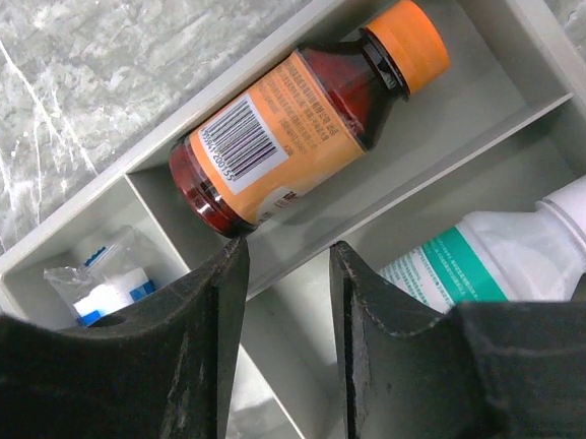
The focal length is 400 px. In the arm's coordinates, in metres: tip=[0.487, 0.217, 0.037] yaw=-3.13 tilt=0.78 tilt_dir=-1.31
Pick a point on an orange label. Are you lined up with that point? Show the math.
Orange label: at (279, 139)
Going straight down, the gripper lands at: (310, 231)
Error right in the picture ≈ -0.002 m
Error up in the picture ≈ 0.039 m
Picture right, in the arm's axes = (cos(yaw), sin(yaw)) = (cos(-3.13), sin(-3.13)) = (-1.000, -0.012)
Picture up, in the arm's axes = (-sin(yaw), cos(yaw)) = (0.012, -1.000)
Move = error right * picture right + error up * picture up = -0.002 * (-1.000, -0.012) + 0.039 * (0.012, -1.000) = (0.002, -0.039) m
Goal = tip + move = (0.487, 0.217) + (0.002, -0.039) = (0.489, 0.178) m
Distance to move = sqrt(0.002^2 + (-0.039)^2) = 0.039 m
Lined up (within 0.02 m)? 0.039 >= 0.02, so no
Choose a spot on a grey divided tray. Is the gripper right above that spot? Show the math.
Grey divided tray: at (518, 121)
Going straight down, the gripper lands at: (310, 231)
Error right in the picture ≈ 0.076 m
Error up in the picture ≈ 0.046 m
Picture right, in the arm's axes = (cos(yaw), sin(yaw)) = (cos(-3.13), sin(-3.13)) = (-1.000, -0.012)
Picture up, in the arm's axes = (-sin(yaw), cos(yaw)) = (0.012, -1.000)
Move = error right * picture right + error up * picture up = 0.076 * (-1.000, -0.012) + 0.046 * (0.012, -1.000) = (-0.075, -0.047) m
Goal = tip + move = (0.487, 0.217) + (-0.075, -0.047) = (0.412, 0.170) m
Distance to move = sqrt((-0.075)^2 + (-0.047)^2) = 0.089 m
Lined up (within 0.02 m)? 0.089 >= 0.02, so no
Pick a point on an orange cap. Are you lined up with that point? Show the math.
Orange cap: at (403, 29)
Going straight down, the gripper lands at: (310, 231)
Error right in the picture ≈ 0.036 m
Error up in the picture ≈ 0.074 m
Picture right, in the arm's axes = (cos(yaw), sin(yaw)) = (cos(-3.13), sin(-3.13)) = (-1.000, -0.012)
Picture up, in the arm's axes = (-sin(yaw), cos(yaw)) = (0.012, -1.000)
Move = error right * picture right + error up * picture up = 0.036 * (-1.000, -0.012) + 0.074 * (0.012, -1.000) = (-0.035, -0.074) m
Goal = tip + move = (0.487, 0.217) + (-0.035, -0.074) = (0.452, 0.143) m
Distance to move = sqrt((-0.035)^2 + (-0.074)^2) = 0.082 m
Lined up (within 0.02 m)? 0.082 >= 0.02, so no
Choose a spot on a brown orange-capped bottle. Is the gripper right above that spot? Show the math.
Brown orange-capped bottle: at (313, 114)
Going straight down, the gripper lands at: (310, 231)
Error right in the picture ≈ 0.010 m
Error up in the picture ≈ 0.047 m
Picture right, in the arm's axes = (cos(yaw), sin(yaw)) = (cos(-3.13), sin(-3.13)) = (-1.000, -0.012)
Picture up, in the arm's axes = (-sin(yaw), cos(yaw)) = (0.012, -1.000)
Move = error right * picture right + error up * picture up = 0.010 * (-1.000, -0.012) + 0.047 * (0.012, -1.000) = (-0.009, -0.047) m
Goal = tip + move = (0.487, 0.217) + (-0.009, -0.047) = (0.478, 0.170) m
Distance to move = sqrt((-0.009)^2 + (-0.047)^2) = 0.048 m
Lined up (within 0.02 m)? 0.048 >= 0.02, so no
